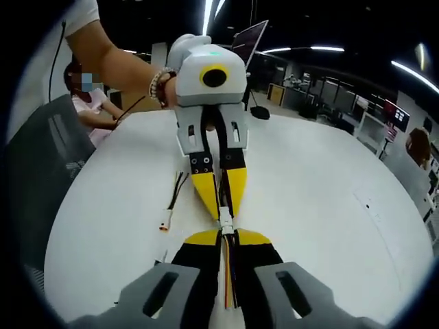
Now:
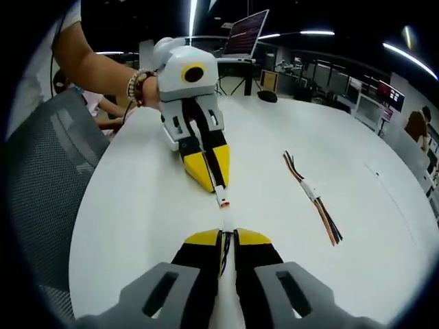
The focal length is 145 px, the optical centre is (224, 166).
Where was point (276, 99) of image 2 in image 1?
[268, 116]
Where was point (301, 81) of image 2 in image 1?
[308, 97]
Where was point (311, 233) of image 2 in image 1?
hidden
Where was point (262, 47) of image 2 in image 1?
[273, 60]
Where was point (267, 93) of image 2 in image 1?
[260, 109]
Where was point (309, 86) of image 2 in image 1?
[315, 103]
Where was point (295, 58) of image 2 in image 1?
[304, 74]
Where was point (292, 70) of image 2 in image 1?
[300, 86]
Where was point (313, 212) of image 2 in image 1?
hidden
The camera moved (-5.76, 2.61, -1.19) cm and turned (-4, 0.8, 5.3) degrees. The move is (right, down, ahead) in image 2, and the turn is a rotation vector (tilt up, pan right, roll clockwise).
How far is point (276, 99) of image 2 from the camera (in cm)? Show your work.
In image 1: (268, 116)
Lens distortion: too large to triangulate
Depth by eye: about 48.4 cm
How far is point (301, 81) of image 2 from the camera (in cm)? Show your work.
In image 1: (308, 97)
Lens distortion: too large to triangulate
Depth by eye: about 375.8 cm
